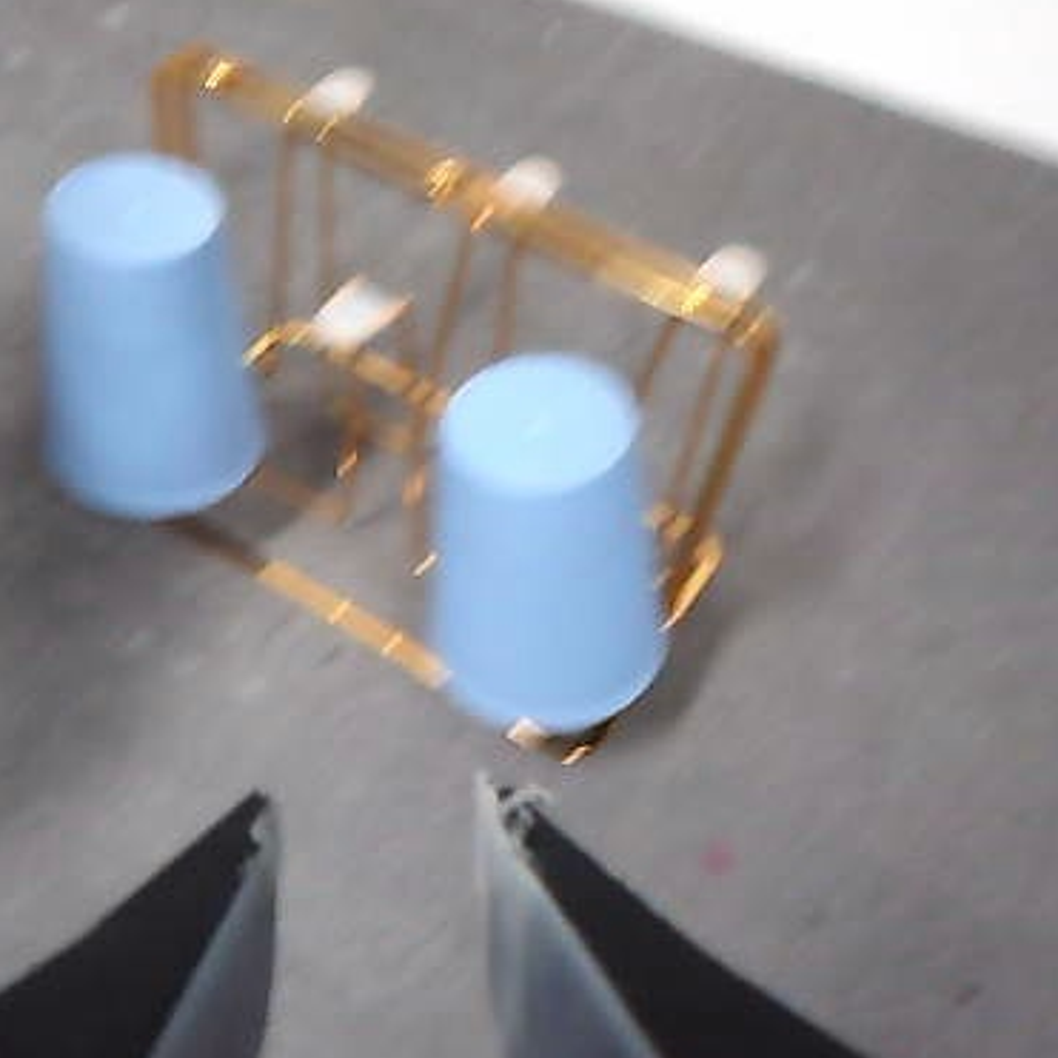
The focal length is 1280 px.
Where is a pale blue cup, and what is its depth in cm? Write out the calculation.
Pixel: (155, 434)
Edges: (147, 154), (157, 516)
Size in pixels = sqrt((157 - 147)^2 + (516 - 154)^2) = 362 px
True size ≈ 12.4 cm
Depth = focal length * true size / size in pixels = 1280 * 12.4 / 362 = 43.8 cm
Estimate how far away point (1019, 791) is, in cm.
47.8
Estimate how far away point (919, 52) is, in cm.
73.1
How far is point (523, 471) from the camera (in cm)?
35.9
